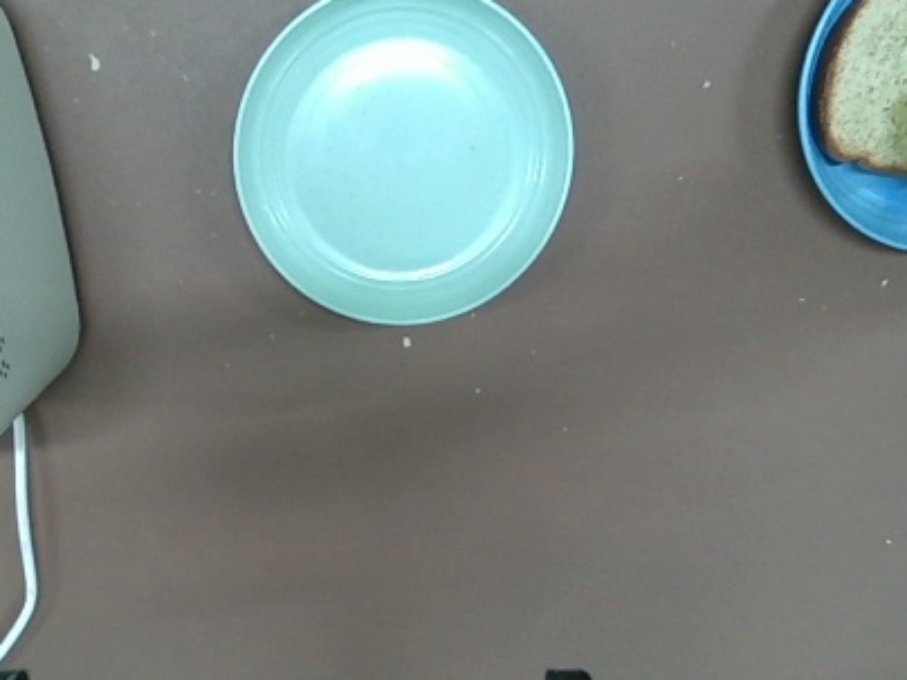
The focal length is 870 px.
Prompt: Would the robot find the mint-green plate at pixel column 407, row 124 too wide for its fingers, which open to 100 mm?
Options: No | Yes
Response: Yes

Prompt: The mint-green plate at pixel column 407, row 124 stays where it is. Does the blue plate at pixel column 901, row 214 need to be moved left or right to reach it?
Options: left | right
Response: left

